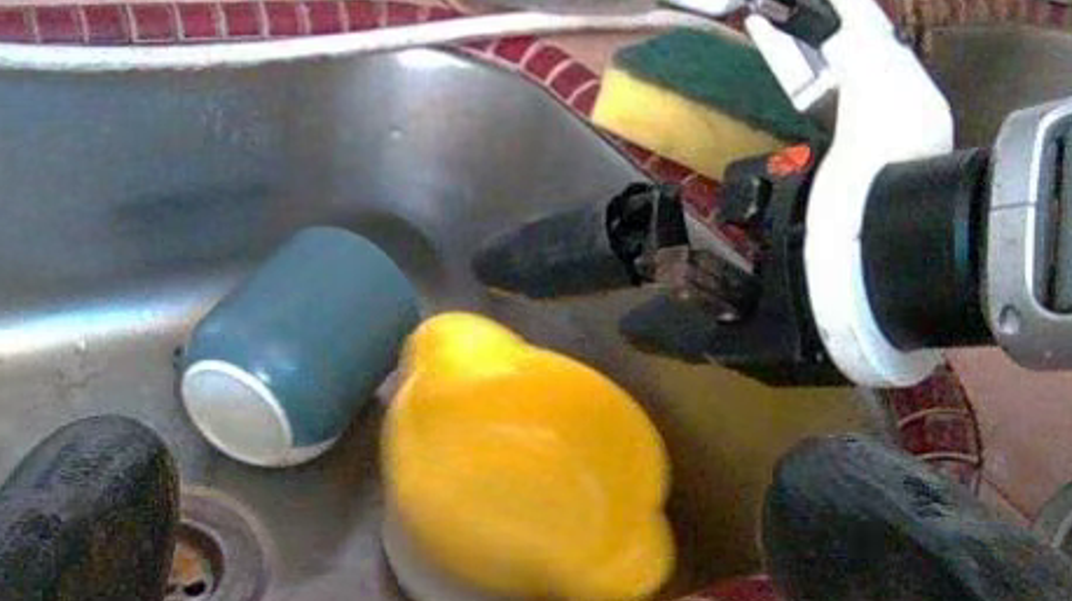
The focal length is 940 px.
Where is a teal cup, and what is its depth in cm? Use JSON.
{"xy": [286, 361], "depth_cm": 39.0}
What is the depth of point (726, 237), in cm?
34.7
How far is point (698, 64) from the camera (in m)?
0.366
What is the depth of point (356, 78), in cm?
43.3
